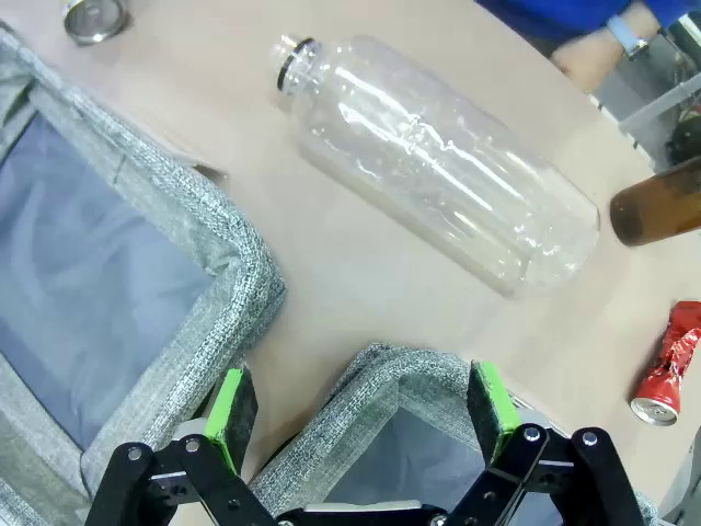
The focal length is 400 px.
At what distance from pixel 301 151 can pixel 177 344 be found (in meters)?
0.154

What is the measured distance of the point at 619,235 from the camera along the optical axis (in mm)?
300

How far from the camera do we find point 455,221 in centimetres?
26.4

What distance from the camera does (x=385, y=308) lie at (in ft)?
0.861

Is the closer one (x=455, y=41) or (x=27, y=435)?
(x=27, y=435)

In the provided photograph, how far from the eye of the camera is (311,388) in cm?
24.8

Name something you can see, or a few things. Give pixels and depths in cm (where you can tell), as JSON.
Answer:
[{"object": "Can bin", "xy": [383, 367], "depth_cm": 17.4}, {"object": "clear bottle", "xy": [438, 159]}, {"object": "red can", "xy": [667, 378], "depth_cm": 25.4}]

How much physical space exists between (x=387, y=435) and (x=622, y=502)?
0.190 m

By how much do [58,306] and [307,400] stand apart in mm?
186

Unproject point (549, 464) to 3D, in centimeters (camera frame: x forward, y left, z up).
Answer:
(8.6, -5.1, -5.0)

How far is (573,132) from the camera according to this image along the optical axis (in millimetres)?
309

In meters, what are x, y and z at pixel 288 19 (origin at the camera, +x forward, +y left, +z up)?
(0.283, 0.053, 0.211)

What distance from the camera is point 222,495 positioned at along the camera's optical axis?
7.6cm

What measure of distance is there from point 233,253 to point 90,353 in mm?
154

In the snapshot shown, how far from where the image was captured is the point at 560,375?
10.85 inches

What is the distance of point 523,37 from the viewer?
320 mm

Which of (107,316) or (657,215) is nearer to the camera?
(107,316)
